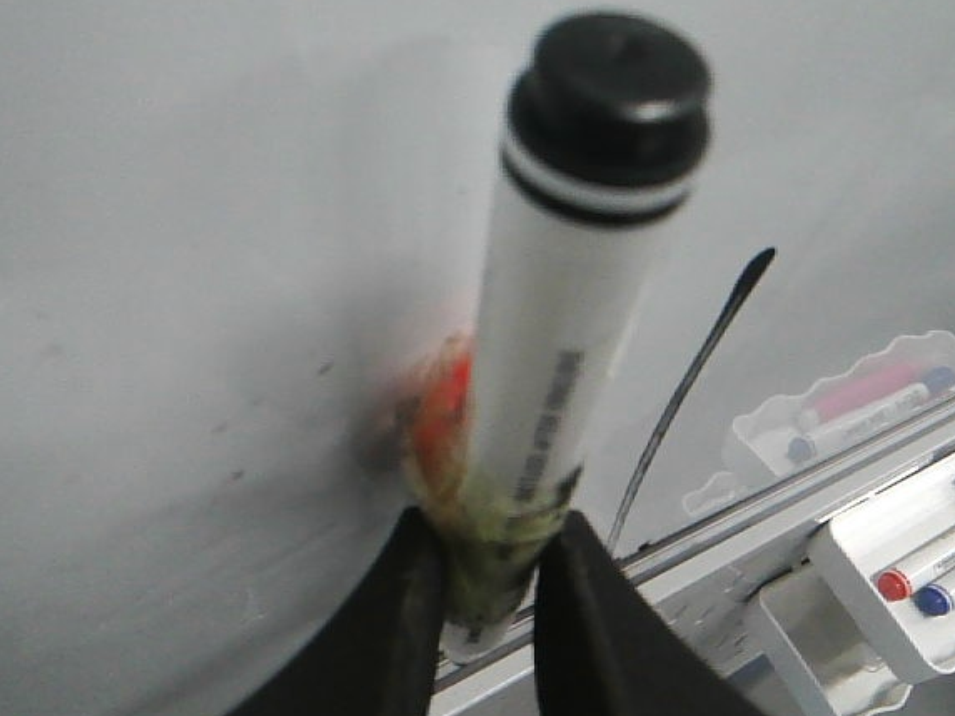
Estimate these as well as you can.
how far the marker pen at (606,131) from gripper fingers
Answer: about 7.4 cm
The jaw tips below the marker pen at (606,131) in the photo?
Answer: yes
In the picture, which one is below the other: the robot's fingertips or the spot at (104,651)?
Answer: the spot at (104,651)
